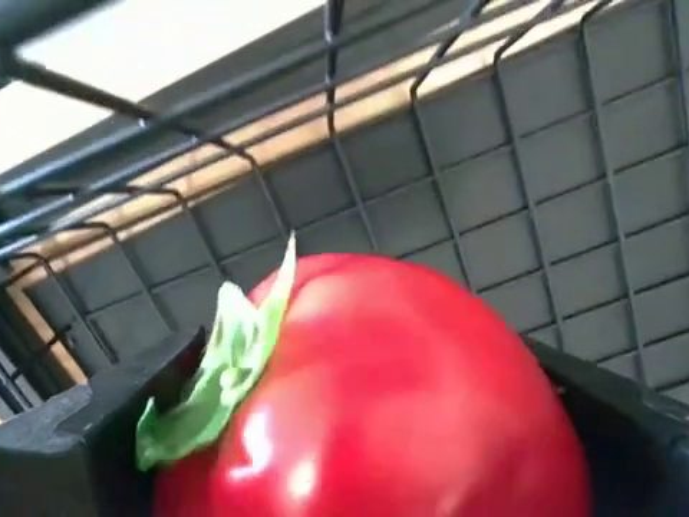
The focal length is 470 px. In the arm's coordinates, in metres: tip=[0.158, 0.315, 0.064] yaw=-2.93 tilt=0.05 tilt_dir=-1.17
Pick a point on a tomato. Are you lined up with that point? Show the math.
Tomato: at (379, 388)
Going straight down, the gripper lands at: (345, 344)
Error right in the image ~ 0.002 m
Error up in the image ~ 0.013 m (as if seen from straight overhead; perspective puts the point's pixel below the landing spot)
Image right, in the arm's axes = (cos(yaw), sin(yaw)) = (cos(-2.93), sin(-2.93)) = (-0.978, -0.210)
Image up, in the arm's axes = (-sin(yaw), cos(yaw)) = (0.210, -0.978)
Move = error right * image right + error up * image up = 0.002 * (-0.978, -0.210) + 0.013 * (0.210, -0.978) = (0.001, -0.013) m
Goal = tip + move = (0.158, 0.315) + (0.001, -0.013) = (0.159, 0.302) m
Distance to move = sqrt(0.001**2 + (-0.013)**2) = 0.013 m
Lined up (within 0.02 m)? 0.013 < 0.02, so yes
